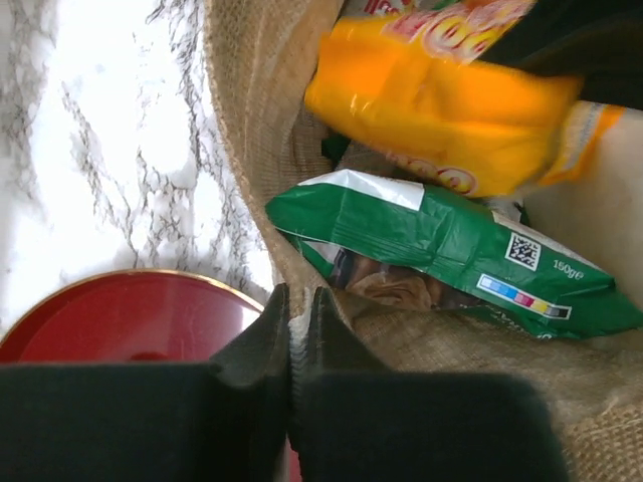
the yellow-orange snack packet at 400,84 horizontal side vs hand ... Right
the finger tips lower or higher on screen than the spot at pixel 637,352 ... Higher
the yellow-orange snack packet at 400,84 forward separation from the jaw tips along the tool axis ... 9.2cm
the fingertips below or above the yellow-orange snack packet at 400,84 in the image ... Below
